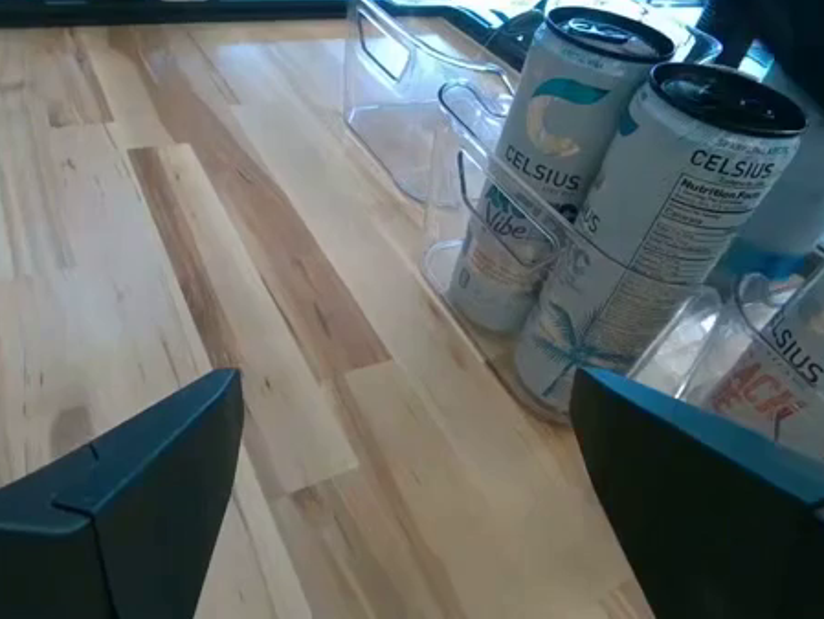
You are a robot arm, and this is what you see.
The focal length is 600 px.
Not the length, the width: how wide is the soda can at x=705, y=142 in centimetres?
~5.5 cm
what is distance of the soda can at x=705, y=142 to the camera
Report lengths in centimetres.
~19.6 cm
